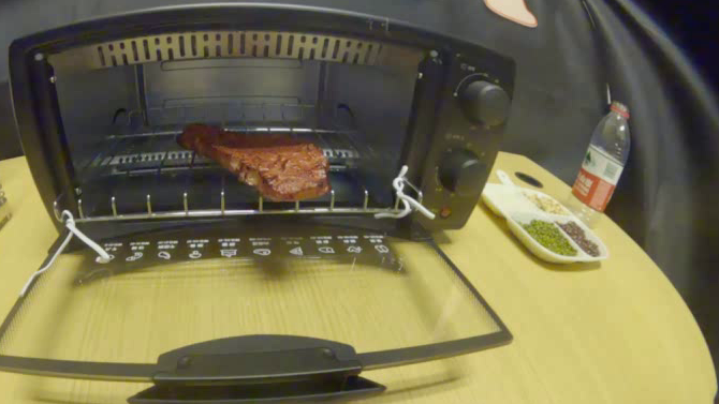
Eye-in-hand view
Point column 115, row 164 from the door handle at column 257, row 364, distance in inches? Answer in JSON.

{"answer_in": 10.4}

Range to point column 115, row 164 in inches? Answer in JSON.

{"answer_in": 10.4}

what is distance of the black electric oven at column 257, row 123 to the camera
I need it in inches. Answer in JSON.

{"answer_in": 16.6}

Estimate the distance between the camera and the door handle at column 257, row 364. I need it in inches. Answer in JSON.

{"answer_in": 5.0}

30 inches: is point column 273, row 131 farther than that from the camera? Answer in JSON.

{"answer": false}

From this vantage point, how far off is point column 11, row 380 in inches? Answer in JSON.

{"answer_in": 3.7}

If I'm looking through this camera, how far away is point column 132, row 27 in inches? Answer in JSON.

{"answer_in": 5.7}

